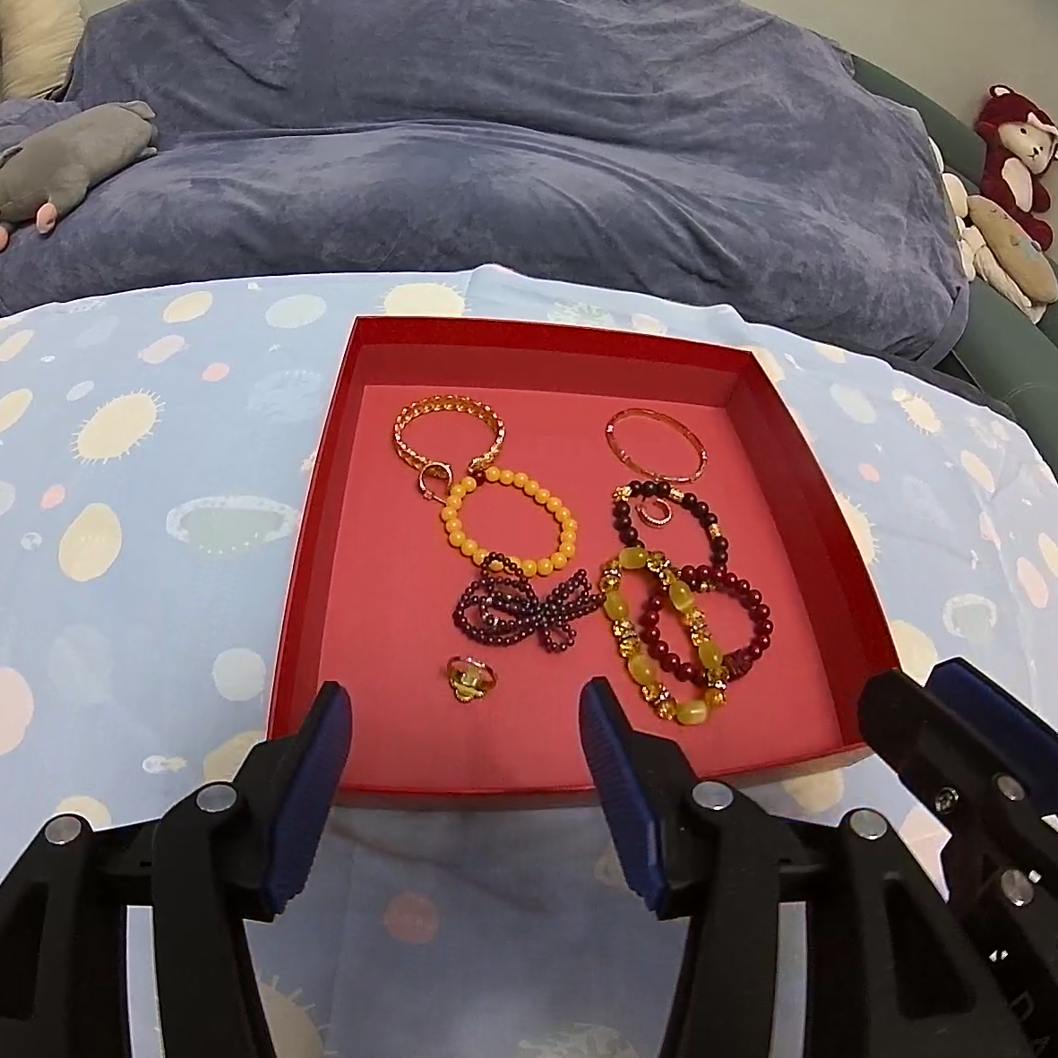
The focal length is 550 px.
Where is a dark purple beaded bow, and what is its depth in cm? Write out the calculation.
Location: (498, 608)
Endpoints: (462, 593), (581, 616)
Size in the image = √((581 − 462)² + (616 − 593)²) = 121 px
True size ≈ 5.2 cm
Depth = focal length × true size / size in the image = 550 × 5.2 / 121 = 23.6 cm
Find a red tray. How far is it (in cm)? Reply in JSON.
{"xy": [379, 580], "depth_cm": 24.0}
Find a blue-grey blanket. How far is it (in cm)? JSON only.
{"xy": [588, 124], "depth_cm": 86.5}
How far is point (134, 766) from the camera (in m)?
0.183
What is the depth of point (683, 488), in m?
0.283
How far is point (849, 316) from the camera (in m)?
0.774
